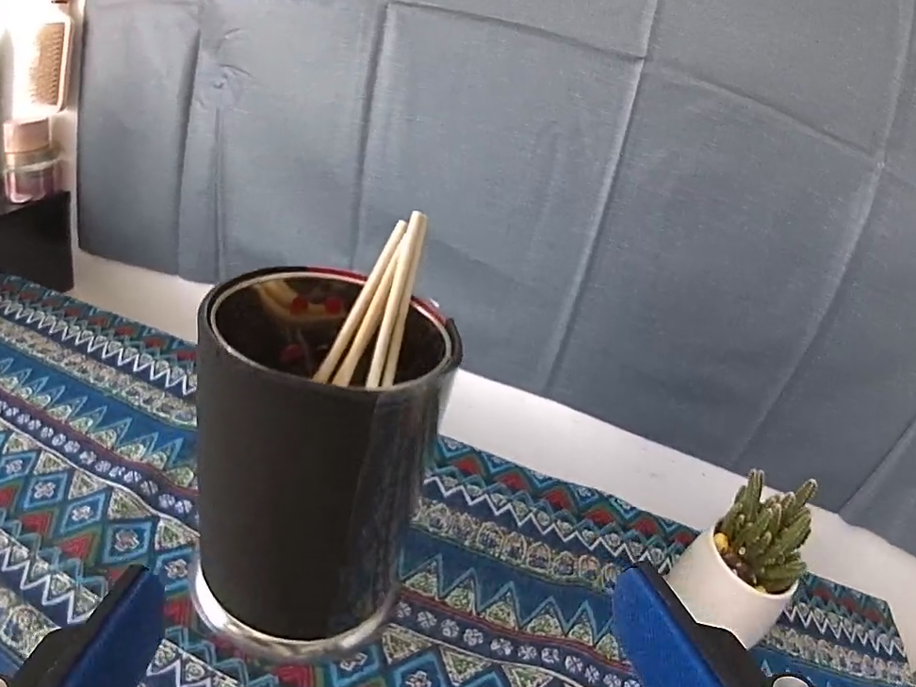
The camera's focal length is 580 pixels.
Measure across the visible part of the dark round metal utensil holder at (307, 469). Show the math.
Physical span ~ 19.5 cm
Edge pixels: (324, 659), (330, 270)
Span in pixels = sqrt((330 - 324)**2 + (659 - 270)**2) = 389 px
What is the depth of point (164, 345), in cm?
48.5
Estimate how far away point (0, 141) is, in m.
0.621
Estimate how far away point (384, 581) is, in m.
0.284
